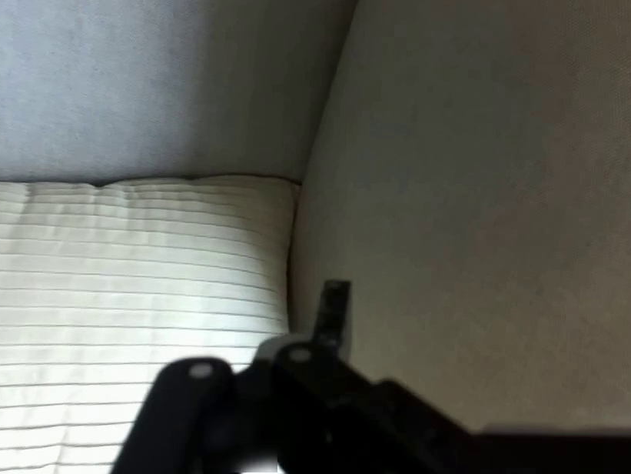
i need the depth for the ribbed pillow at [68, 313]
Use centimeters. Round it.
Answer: Seen from the camera, the ribbed pillow at [68, 313] lies at a depth of 41 centimeters.
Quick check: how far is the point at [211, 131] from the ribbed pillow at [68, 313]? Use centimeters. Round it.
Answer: A straight line from the point at [211, 131] to the ribbed pillow at [68, 313] would be 19 centimeters long.
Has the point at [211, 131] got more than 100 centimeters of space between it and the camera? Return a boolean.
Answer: False
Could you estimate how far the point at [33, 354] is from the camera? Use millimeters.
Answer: The point at [33, 354] appears at a camera distance of 390 millimeters.
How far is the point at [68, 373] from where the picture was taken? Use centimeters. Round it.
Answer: Measured from the camera, the point at [68, 373] is 39 centimeters away.
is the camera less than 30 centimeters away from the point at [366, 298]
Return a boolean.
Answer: False
